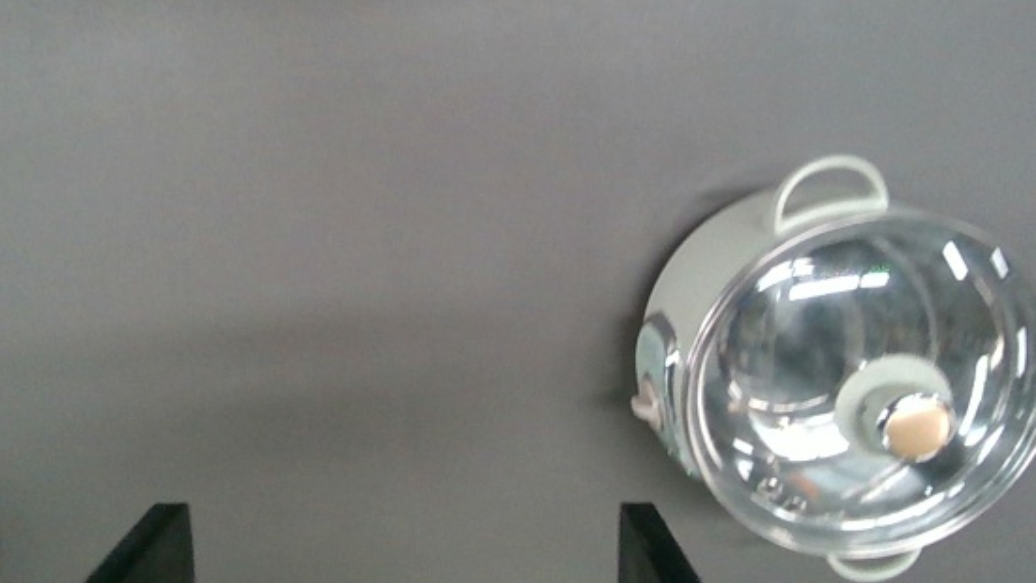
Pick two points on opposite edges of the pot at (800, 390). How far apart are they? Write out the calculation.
Physical size ≈ 24.7 cm
Opposite edges: (716, 499), (975, 229)
Size in the image = √((975 - 716)² + (499 - 229)²) = 374 px
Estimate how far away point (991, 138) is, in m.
0.566
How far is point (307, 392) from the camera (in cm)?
63.8
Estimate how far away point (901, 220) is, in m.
0.469
